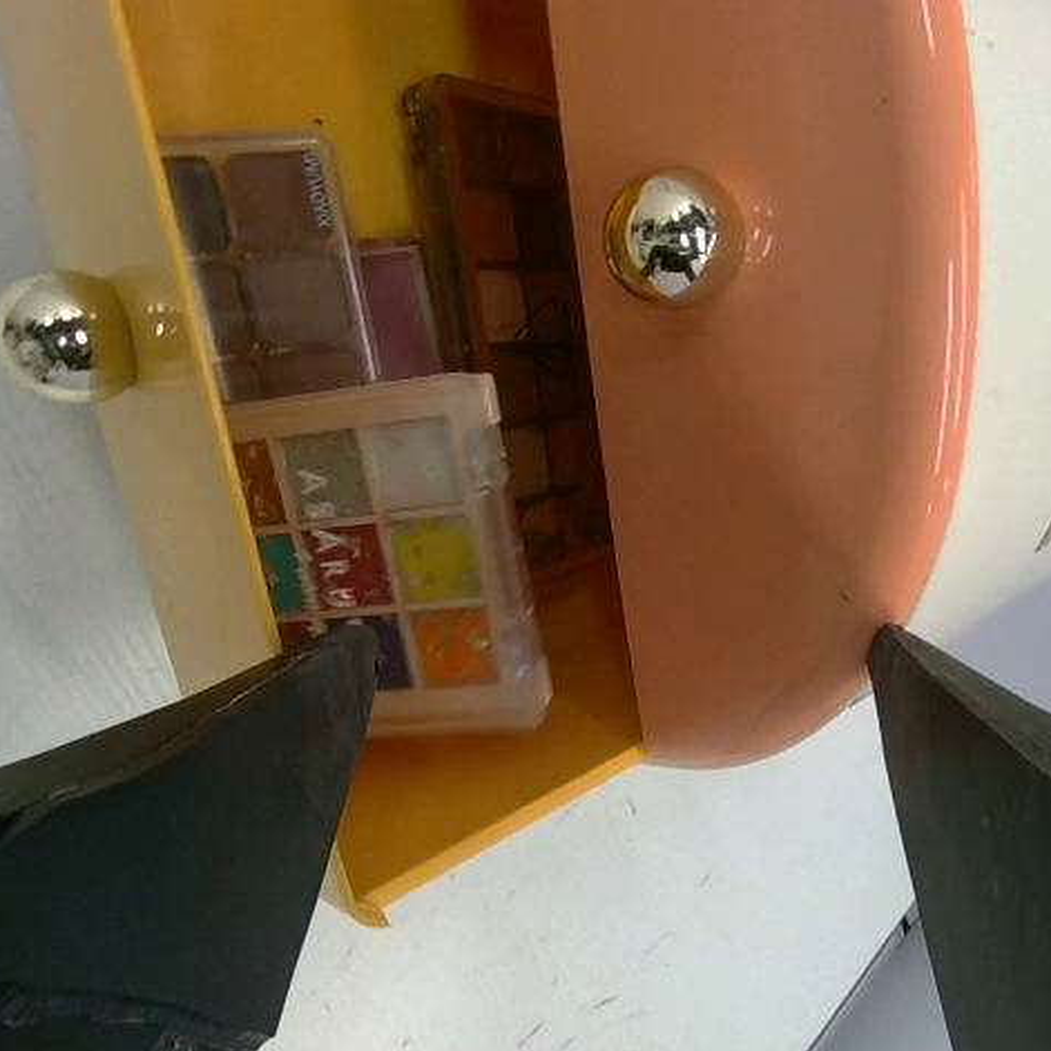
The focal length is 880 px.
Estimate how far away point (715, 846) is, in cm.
47.4
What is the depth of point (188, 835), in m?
0.092
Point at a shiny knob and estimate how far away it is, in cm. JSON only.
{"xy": [675, 224], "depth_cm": 14.4}
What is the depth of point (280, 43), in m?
0.198
